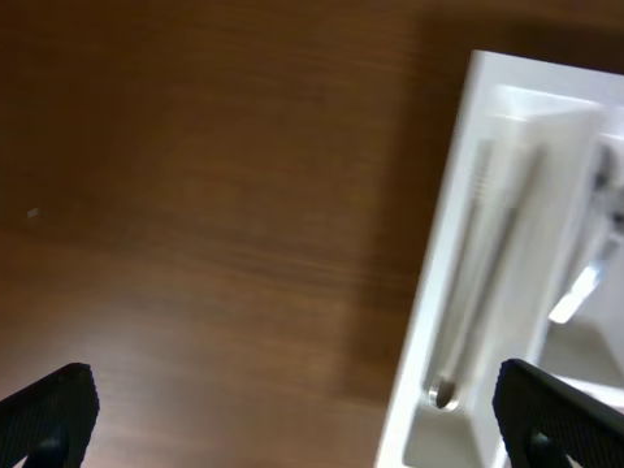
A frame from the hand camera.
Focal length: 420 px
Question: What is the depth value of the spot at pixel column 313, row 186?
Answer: Depth: 36 cm.

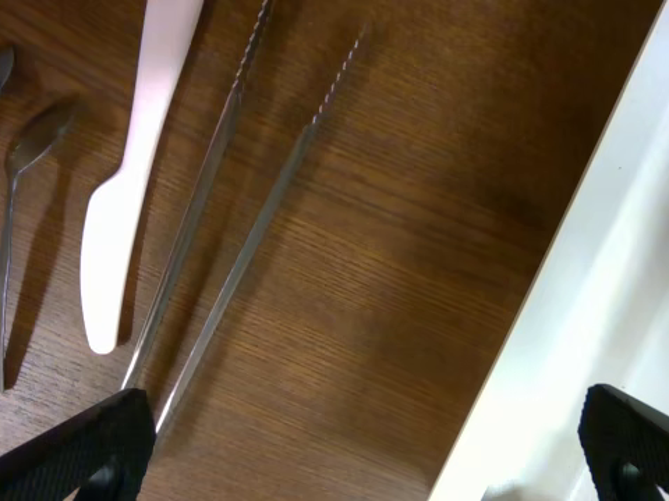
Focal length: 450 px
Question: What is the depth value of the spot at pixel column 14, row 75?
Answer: Depth: 20 cm.

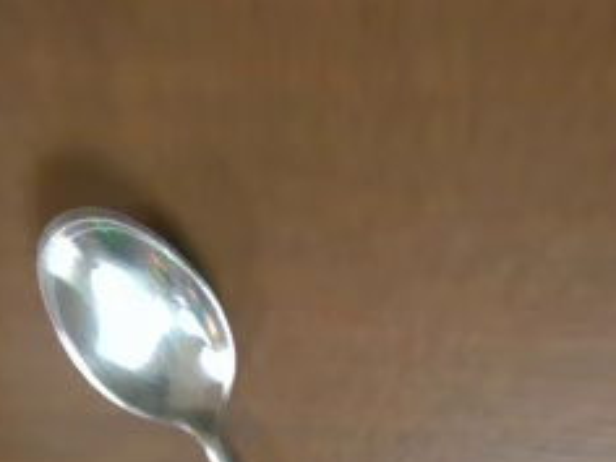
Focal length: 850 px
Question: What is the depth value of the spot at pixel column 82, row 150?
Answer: Depth: 23 cm.

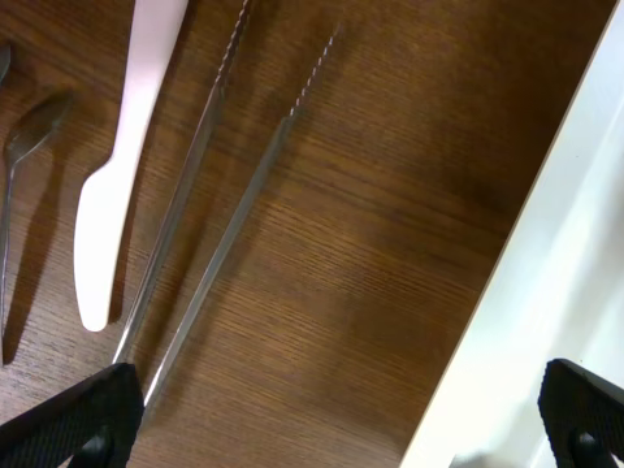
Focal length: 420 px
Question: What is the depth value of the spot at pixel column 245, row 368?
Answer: Depth: 21 cm.

